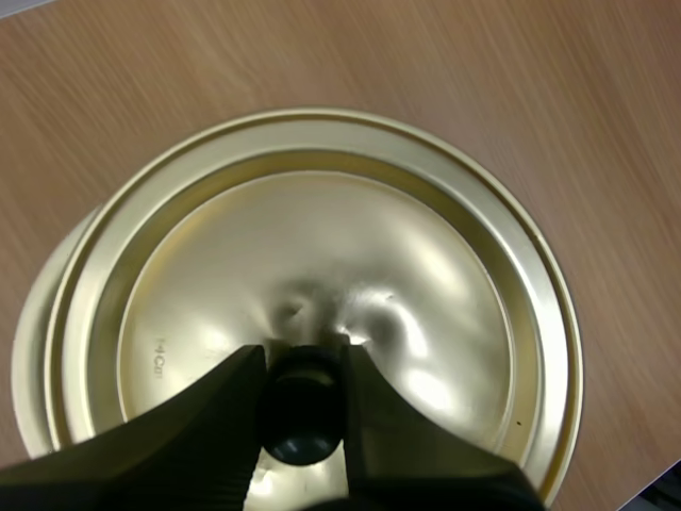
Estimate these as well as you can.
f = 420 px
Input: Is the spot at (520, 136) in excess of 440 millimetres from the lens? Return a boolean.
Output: False
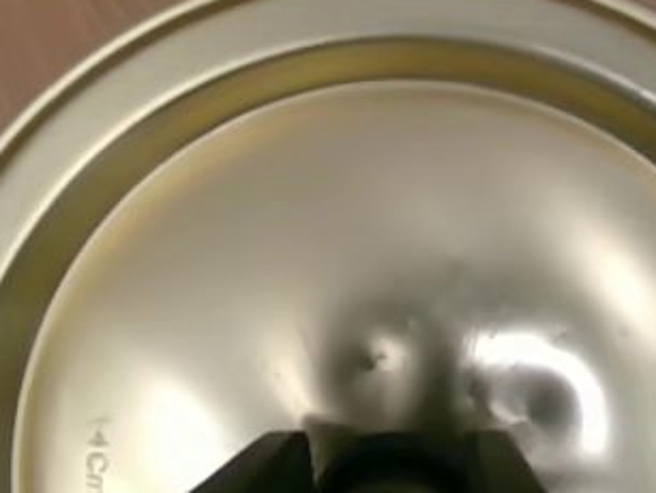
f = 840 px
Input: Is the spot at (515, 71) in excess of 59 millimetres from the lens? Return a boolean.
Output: True
